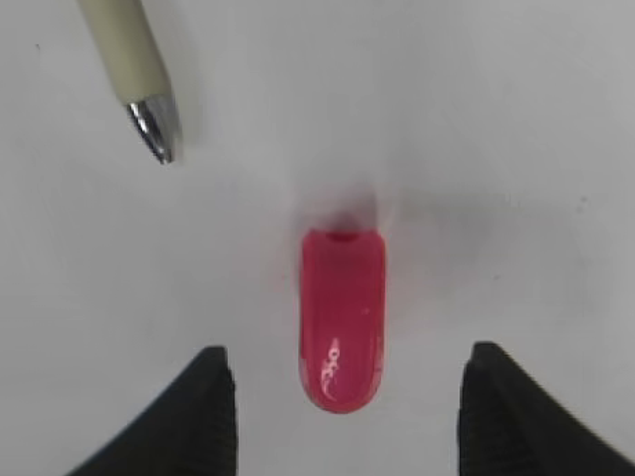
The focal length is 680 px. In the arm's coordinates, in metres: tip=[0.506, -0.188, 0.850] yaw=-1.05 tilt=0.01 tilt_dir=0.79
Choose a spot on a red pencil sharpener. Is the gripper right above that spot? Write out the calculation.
Red pencil sharpener: pixel (344, 316)
Spot straight below the gripper: (341, 273)
Offset right in the picture ≈ 0.000 m
Offset up in the picture ≈ -0.007 m
Picture right, in the arm's axes = (cos(yaw), sin(yaw)) = (cos(-1.05), sin(-1.05)) = (0.498, -0.867)
Picture up, in the arm's axes = (-sin(yaw), cos(yaw)) = (0.867, 0.498)
Move = offset right × picture right + offset up × picture up = 0.000 × (0.498, -0.867) + (-0.007) × (0.867, 0.498) = (-0.006, -0.003) m
New position = tip + move = (0.506, -0.188) + (-0.006, -0.003) = (0.500, -0.191) m
Distance to move = √((-0.006)² + (-0.003)²) = 0.007 m
Lined up (within 0.02 m)? 0.007 < 0.02, so yes
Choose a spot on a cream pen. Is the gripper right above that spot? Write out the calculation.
Cream pen: pixel (116, 28)
Spot straight below the gripper: (341, 273)
Offset right in the picture ≈ -0.050 m
Offset up in the picture ≈ 0.050 m
Picture right, in the arm's axes = (cos(yaw), sin(yaw)) = (cos(-1.05), sin(-1.05)) = (0.498, -0.867)
Picture up, in the arm's axes = (-sin(yaw), cos(yaw)) = (0.867, 0.498)
Move = offset right × picture right + offset up × picture up = -0.050 × (0.498, -0.867) + 0.050 × (0.867, 0.498) = (0.018, 0.068) m
New position = tip + move = (0.506, -0.188) + (0.018, 0.068) = (0.524, -0.120) m
Distance to move = √(0.018² + 0.068²) = 0.070 m
Lined up (within 0.02 m)? 0.070 ≥ 0.02, so no
